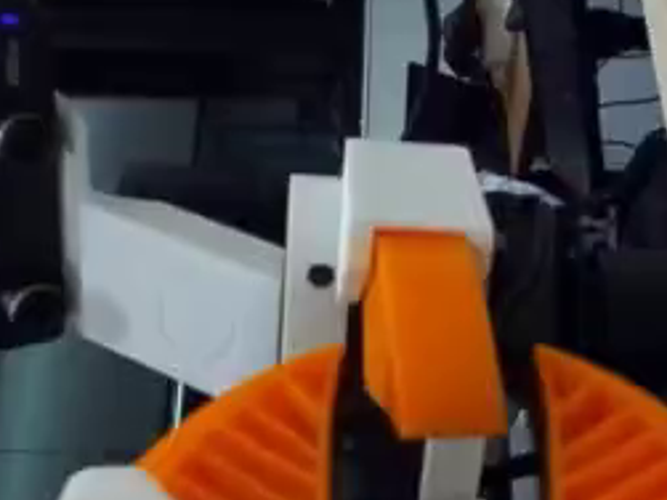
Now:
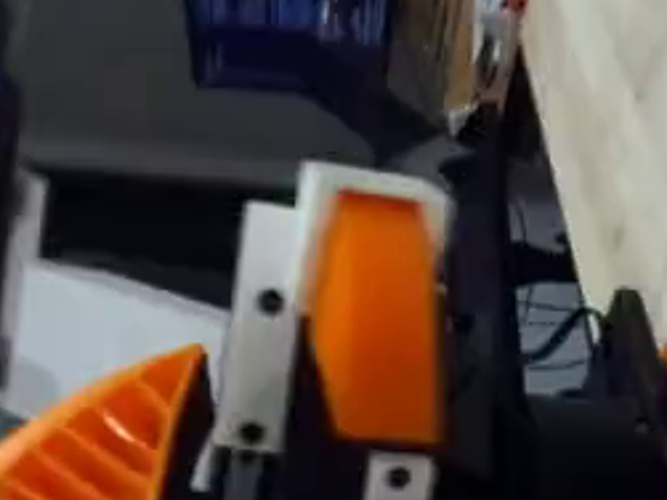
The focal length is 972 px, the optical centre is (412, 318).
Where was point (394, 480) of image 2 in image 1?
hidden
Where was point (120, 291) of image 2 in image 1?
[174, 224]
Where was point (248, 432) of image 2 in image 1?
hidden
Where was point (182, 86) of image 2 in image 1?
out of view
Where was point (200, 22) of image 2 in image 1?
out of view
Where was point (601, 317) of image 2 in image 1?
out of view
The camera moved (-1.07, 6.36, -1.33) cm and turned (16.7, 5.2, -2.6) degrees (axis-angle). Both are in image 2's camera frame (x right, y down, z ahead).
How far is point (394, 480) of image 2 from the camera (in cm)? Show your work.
In image 1: hidden, so can't triangulate
Estimated depth: about 28.0 cm
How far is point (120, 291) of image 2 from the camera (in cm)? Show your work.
In image 1: (174, 224)
Lens distortion: small
Corrected for the turn = (174, 224) rotated by (-16.7, -5.2, 2.6) degrees = (72, 498)
Disparity in y = 498 - 291 = 207 px
Pixels from centre = 498 - 318 = 180 px
Depth = (focal length * move down - pixels from centre * move ahead) / disparity = (972 * 6.36 - 180 * (-1.33)) / 207 = (6181.92 - (-239.4)) / 207 = 6421.32 / 207 = 31.0 cm
